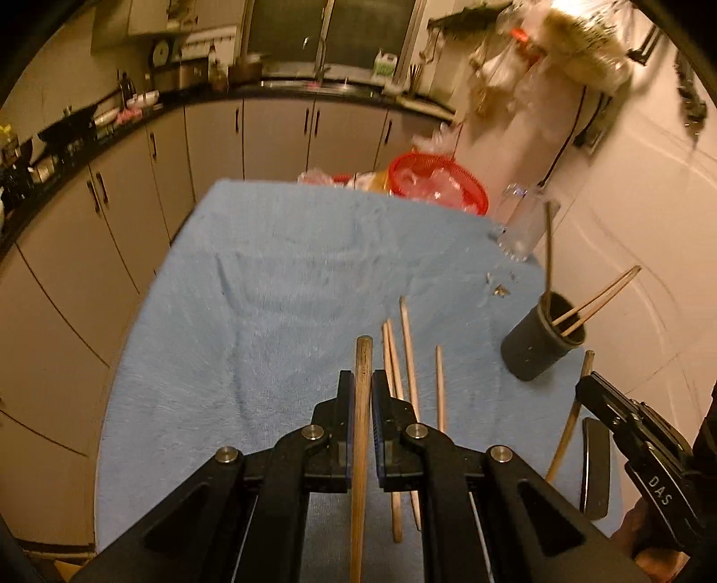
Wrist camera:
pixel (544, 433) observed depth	0.267 meters.
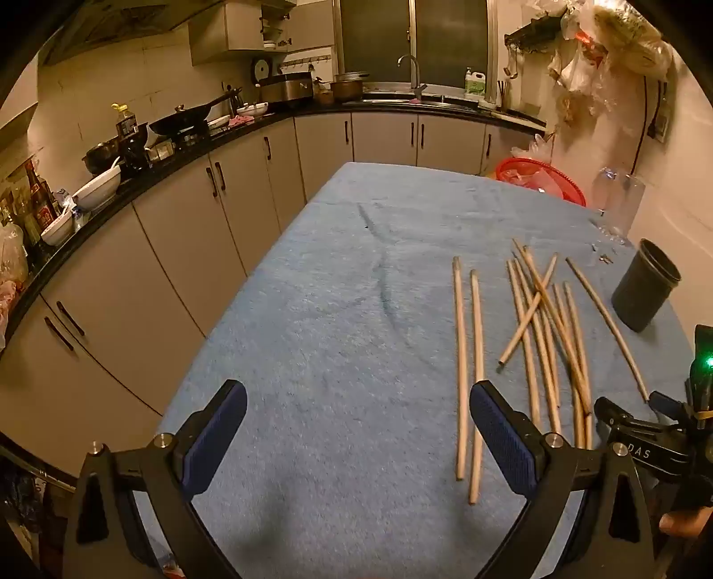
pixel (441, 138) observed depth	1.238 meters.
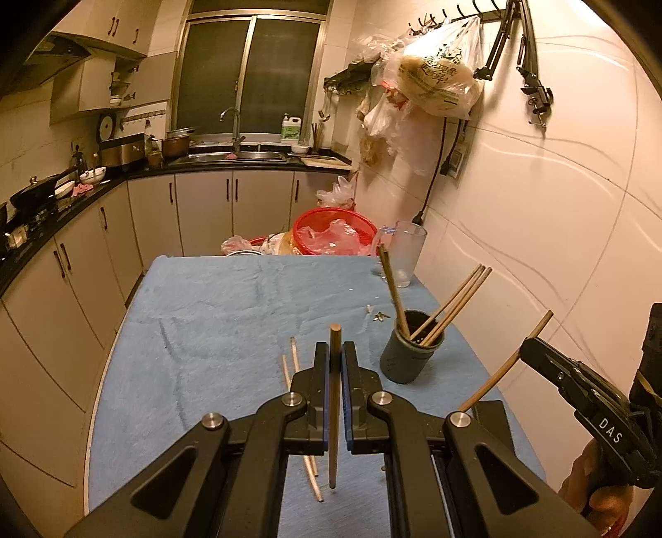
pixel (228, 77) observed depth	1.359 meters.
